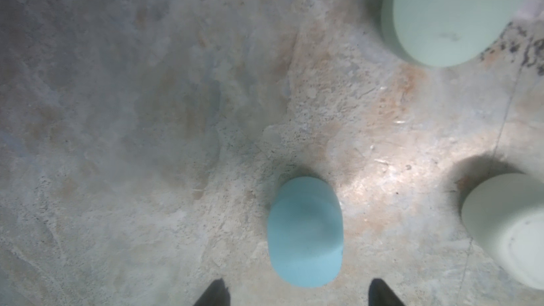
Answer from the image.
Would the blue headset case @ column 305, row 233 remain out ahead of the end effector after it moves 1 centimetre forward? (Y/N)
Y

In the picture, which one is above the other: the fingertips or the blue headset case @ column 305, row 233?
the blue headset case @ column 305, row 233

